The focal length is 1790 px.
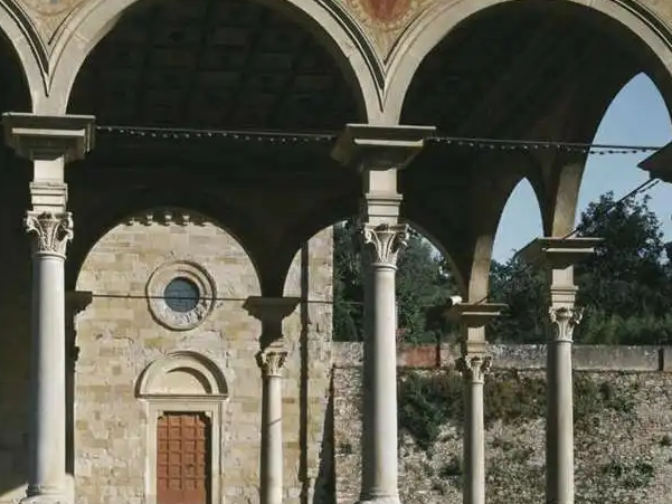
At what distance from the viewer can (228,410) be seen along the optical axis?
3926 centimetres

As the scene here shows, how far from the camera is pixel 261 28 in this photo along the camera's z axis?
2253cm

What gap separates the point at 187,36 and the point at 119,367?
55.1ft

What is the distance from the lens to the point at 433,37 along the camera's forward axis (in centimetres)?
1907

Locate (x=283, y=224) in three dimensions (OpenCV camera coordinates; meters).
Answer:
(-0.84, -0.45, 28.61)

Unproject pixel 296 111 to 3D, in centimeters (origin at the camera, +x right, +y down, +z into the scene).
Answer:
(-58, -210, 2658)

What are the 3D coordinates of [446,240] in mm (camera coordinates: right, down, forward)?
(1771, -179, 28572)

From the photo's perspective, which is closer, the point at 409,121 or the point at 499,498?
the point at 409,121

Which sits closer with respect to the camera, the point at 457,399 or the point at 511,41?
the point at 511,41

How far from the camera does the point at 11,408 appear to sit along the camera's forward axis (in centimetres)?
2571

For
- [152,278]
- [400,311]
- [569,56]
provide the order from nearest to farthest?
[569,56]
[152,278]
[400,311]

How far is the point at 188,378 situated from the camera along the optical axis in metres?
39.2

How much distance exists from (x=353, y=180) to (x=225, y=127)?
7.85ft

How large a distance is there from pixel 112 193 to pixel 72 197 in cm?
63

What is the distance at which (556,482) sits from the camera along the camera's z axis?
24228 mm

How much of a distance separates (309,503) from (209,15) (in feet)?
63.6

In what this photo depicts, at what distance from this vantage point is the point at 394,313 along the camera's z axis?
746 inches

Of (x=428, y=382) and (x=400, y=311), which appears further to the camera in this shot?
(x=400, y=311)

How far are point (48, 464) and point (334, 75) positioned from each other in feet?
28.1

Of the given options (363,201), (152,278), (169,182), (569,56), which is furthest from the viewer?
(152,278)

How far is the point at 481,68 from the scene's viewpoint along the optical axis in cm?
2412

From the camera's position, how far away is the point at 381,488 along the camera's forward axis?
18.5 metres

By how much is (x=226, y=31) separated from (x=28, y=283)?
5.51 m
